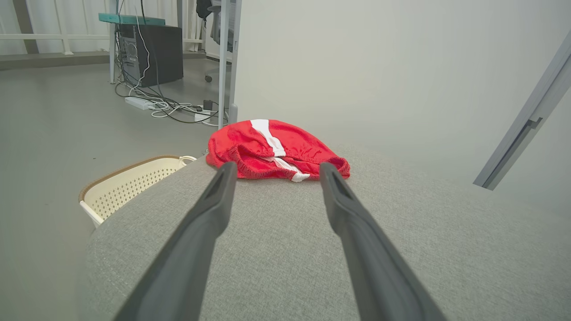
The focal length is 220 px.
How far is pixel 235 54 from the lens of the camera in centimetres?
94.4

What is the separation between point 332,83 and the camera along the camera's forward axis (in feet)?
2.652

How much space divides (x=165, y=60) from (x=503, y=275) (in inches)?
93.94

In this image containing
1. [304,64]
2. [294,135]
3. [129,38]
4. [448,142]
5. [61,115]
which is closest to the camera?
[294,135]

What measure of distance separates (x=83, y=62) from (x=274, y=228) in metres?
3.104

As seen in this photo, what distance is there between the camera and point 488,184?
69.0cm

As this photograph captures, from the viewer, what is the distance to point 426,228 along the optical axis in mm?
292

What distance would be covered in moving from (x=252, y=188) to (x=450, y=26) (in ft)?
2.347

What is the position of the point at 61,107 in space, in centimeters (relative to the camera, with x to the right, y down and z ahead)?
(-148.7, -30.1, 138.0)

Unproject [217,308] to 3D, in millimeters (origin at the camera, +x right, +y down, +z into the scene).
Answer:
(-60, 139, 190)

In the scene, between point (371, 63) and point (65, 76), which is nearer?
point (371, 63)

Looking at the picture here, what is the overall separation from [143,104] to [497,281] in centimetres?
184.0

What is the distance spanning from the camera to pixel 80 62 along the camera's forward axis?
2209 millimetres

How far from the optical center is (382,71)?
0.718 m

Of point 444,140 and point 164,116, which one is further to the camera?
point 164,116

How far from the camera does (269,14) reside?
827 millimetres

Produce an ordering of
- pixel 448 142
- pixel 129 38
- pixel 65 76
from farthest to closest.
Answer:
pixel 65 76, pixel 129 38, pixel 448 142

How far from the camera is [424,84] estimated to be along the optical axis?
676 millimetres

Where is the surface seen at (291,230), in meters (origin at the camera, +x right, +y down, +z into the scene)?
(0.008, 0.093, 0.263)

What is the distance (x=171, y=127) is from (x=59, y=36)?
165.1 cm

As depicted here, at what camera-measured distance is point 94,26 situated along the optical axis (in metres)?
2.095

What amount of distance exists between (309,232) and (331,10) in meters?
0.748

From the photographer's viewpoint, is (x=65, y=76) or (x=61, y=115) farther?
(x=65, y=76)
